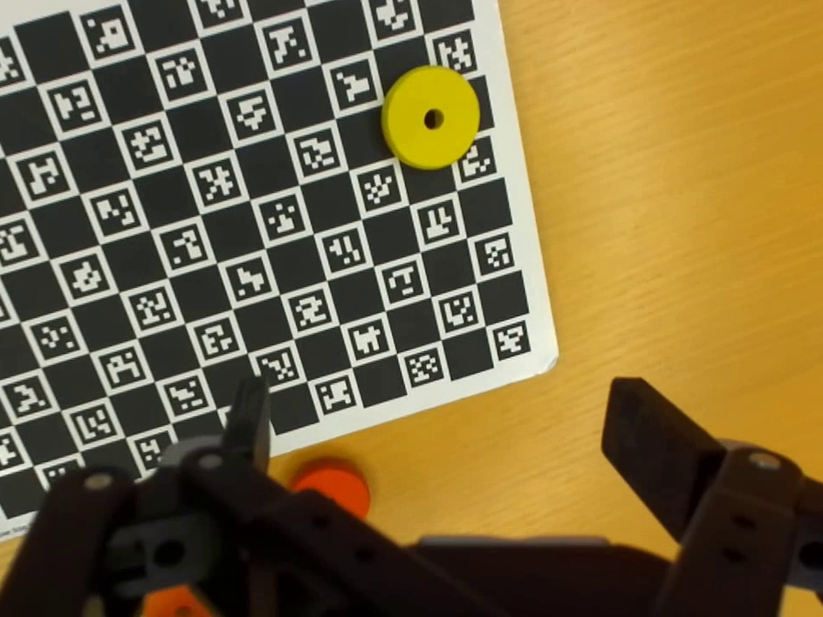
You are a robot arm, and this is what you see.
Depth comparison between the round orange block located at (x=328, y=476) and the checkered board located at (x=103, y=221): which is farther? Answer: round orange block
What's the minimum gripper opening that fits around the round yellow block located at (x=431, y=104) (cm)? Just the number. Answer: 3.7
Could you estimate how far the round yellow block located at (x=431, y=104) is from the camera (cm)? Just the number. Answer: 23.1
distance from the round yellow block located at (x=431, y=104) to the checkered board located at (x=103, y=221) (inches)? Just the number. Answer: 5.1
